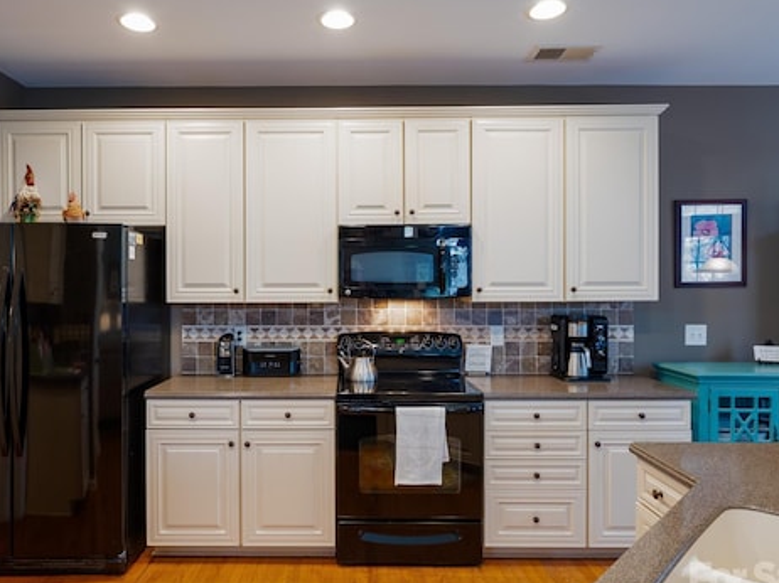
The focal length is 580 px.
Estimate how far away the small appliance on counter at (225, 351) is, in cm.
328.5
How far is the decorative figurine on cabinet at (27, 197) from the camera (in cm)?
289.8
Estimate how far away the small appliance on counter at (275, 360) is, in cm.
326.8
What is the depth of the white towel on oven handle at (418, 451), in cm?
273.8
